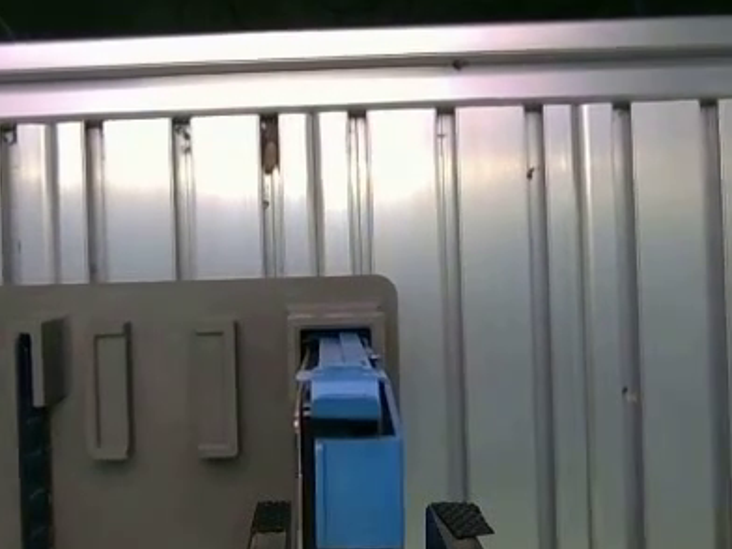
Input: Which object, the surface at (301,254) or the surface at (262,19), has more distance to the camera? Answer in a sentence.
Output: Comparing the surface at (262,19) and the surface at (301,254), the more distant object is the surface at (262,19).
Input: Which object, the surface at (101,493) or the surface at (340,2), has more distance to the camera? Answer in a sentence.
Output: Comparing the surface at (340,2) and the surface at (101,493), the more distant object is the surface at (340,2).
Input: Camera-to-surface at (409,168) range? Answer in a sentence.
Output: The surface at (409,168) has a depth from the camera of 33.4 centimeters.
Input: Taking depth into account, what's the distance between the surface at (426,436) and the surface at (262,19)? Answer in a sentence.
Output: A string stretched from the surface at (426,436) to the surface at (262,19) would measure 95.3 centimeters.
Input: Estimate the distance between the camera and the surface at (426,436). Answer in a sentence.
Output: In this image, the depth of the surface at (426,436) is roughly 33.7 centimeters.
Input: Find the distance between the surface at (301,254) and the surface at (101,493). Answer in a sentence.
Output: In the real scene, the surface at (301,254) and the surface at (101,493) are separated by 13.7 centimeters, point to point.
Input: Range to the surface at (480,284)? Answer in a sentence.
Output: From the look of it, the surface at (480,284) is 33.8 centimeters from the camera.
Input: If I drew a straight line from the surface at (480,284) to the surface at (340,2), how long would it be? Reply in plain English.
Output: Straight-line distance, the surface at (480,284) to the surface at (340,2): 92.2 centimeters.
